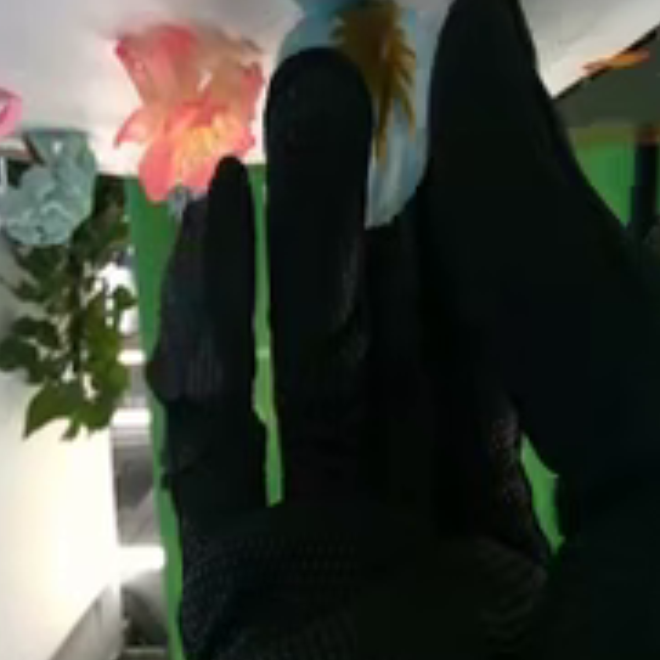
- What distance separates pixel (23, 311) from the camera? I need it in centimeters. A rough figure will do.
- That's 268 cm.
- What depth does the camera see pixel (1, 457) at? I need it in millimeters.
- It's 2619 mm away.
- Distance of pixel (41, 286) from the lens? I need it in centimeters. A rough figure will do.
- Looks like 267 cm.
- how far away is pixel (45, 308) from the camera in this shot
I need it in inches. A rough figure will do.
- Roughly 107 in.
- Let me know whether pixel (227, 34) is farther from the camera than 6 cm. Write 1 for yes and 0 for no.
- 1
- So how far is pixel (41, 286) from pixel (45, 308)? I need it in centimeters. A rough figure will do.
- ~9 cm
